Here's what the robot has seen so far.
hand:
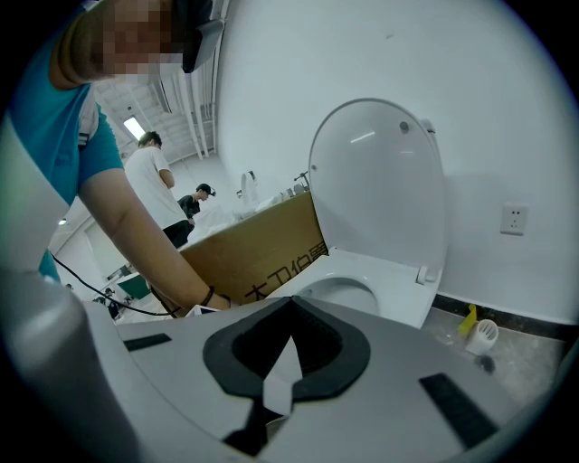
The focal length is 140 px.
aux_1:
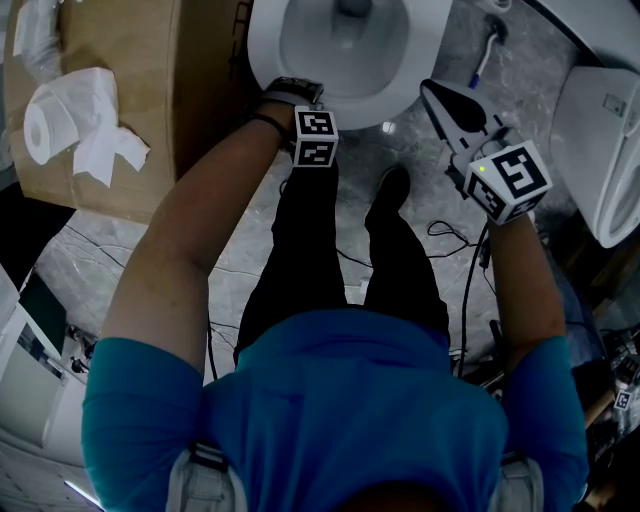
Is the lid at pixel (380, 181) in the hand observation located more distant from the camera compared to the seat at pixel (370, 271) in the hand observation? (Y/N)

N

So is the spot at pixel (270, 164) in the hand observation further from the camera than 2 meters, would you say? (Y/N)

N

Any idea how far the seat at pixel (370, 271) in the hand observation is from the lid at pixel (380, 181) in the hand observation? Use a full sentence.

distance from the seat at pixel (370, 271) in the hand observation to the lid at pixel (380, 181) in the hand observation is roughly 0.219 meters

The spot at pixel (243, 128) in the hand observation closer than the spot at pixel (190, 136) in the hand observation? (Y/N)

Y

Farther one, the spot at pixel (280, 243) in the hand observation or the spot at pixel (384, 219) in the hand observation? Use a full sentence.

For the spot at pixel (280, 243) in the hand observation versus the spot at pixel (384, 219) in the hand observation, the deeper object is the spot at pixel (280, 243) in the hand observation.

